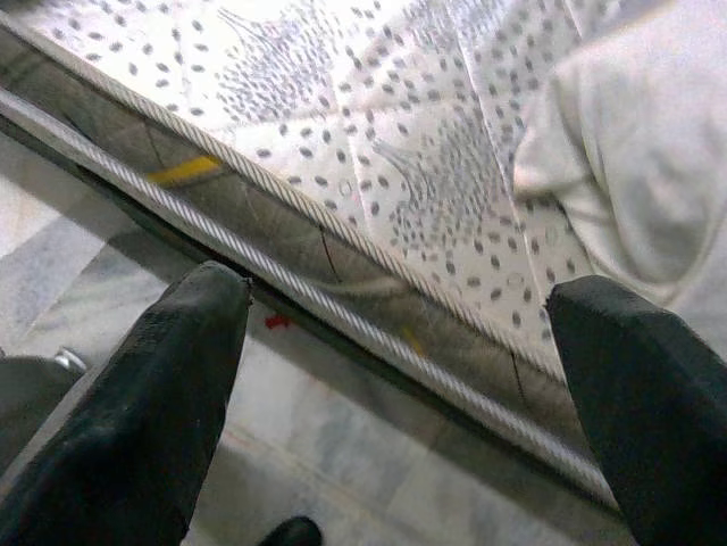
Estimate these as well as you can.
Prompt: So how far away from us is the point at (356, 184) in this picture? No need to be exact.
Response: approximately 30 centimetres

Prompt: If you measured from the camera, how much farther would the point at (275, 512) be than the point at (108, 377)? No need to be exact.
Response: approximately 57 centimetres

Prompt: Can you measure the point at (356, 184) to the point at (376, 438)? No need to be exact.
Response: approximately 47 centimetres

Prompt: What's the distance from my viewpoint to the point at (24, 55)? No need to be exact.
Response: approximately 33 centimetres

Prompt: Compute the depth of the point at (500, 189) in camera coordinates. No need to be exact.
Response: approximately 31 centimetres

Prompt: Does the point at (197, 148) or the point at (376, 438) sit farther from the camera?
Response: the point at (376, 438)

